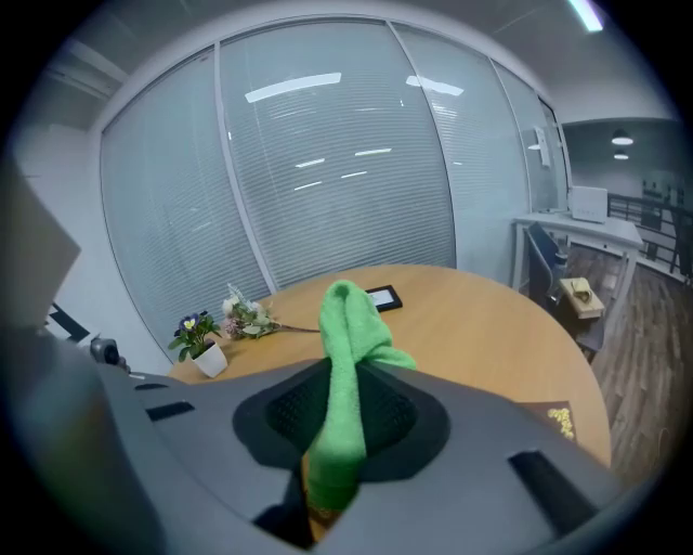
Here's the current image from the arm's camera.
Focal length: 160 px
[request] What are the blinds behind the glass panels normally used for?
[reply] They are normally used to block light and give privacy.
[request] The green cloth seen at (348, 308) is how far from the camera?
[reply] 116 millimetres
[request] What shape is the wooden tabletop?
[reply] Rounded, like a circle or oval.
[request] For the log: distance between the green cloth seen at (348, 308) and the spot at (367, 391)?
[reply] 56 millimetres
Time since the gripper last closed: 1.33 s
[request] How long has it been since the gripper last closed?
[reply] It has been 1.33 s since the gripper last closed.
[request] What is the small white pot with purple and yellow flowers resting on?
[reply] It is resting on the wooden table.
